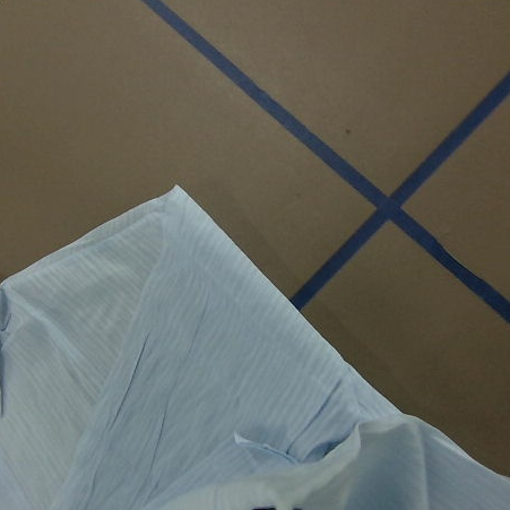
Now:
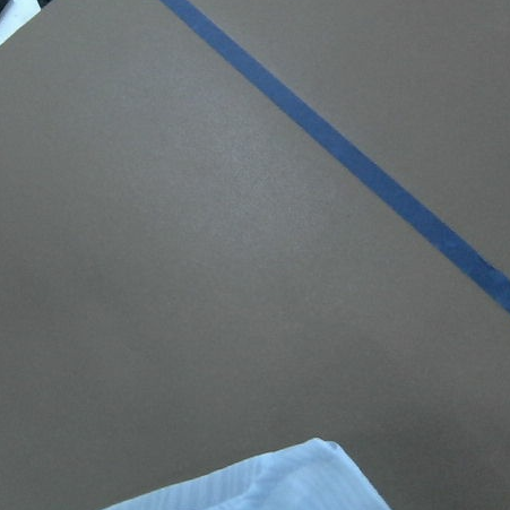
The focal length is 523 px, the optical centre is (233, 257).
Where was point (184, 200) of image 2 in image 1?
[115, 103]
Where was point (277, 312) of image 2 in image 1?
[166, 161]
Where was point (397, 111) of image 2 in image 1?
[235, 36]
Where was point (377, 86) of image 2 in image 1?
[224, 22]
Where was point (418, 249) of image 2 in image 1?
[242, 118]
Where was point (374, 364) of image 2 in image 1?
[216, 183]
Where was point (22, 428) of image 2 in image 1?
[31, 240]
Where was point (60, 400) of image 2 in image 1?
[51, 223]
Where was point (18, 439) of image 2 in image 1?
[30, 246]
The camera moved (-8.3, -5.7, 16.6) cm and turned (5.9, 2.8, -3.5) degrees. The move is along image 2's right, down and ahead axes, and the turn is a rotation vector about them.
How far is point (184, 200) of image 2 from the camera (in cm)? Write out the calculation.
Same point in image 1: (115, 103)
Lens distortion: small
Without the rotation = (115, 103) rotated by (-5.9, -2.8, 3.5) degrees = (99, 151)
Parallax in x = 99 − 184 = -85 px
Pixels from centre = 99 − 233 = -134 px
Depth = (focal length × move right − pixels from centre × move ahead) ÷ parallax = (523 × (-8.3) − (-134) × 16.6) ÷ (-85) = (-4340.9 − (-2224.4)) ÷ (-85) = -2116.5 ÷ (-85) = 24.9 cm
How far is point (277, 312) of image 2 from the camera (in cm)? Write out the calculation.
Same point in image 1: (166, 161)
Lens distortion: small
Without the rotation = (166, 161) rotated by (-5.9, -2.8, 3.5) degrees = (145, 211)
Parallax in x = 145 − 277 = -132 px
Pixels from centre = 145 − 233 = -88 px
Depth = (focal length × move right − pixels from centre × move ahead) ÷ parallax = (523 × (-8.3) − (-88) × 16.6) ÷ (-132) = (-4340.9 − (-1460.8)) ÷ (-132) = -2880.1 ÷ (-132) = 21.8 cm
